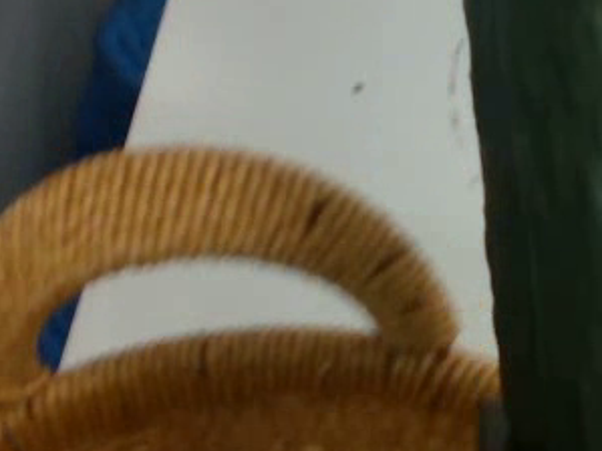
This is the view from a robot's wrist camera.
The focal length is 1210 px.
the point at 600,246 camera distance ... 13 cm
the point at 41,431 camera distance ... 28 cm
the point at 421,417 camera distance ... 27 cm
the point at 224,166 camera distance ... 24 cm
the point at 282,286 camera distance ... 38 cm
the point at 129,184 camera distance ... 24 cm
